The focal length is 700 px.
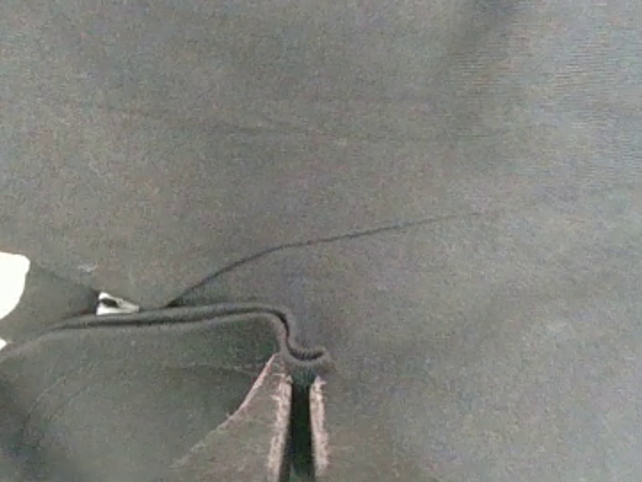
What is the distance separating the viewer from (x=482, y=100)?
165 mm

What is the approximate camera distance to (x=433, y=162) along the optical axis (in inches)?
6.67

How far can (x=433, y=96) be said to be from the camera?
166 millimetres

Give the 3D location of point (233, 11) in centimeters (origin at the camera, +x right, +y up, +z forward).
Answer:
(-2.0, 5.1, 16.0)

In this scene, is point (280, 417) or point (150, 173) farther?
point (150, 173)

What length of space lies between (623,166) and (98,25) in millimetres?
127

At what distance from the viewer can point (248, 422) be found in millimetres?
102

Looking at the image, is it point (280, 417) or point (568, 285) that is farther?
point (568, 285)

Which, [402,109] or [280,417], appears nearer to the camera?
[280,417]

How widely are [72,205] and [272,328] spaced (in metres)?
0.06

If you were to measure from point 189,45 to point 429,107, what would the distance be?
0.06 meters

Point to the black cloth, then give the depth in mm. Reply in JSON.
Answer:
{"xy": [304, 365], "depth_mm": 137}

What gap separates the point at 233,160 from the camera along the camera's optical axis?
17.1 cm

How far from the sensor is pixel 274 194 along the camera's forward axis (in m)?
0.17

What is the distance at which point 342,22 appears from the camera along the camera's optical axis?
16.0 cm

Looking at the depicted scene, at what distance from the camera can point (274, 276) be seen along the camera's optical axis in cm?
17.4

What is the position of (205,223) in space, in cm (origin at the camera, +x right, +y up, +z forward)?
(-2.8, 0.4, 17.2)

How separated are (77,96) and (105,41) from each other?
0.047 ft
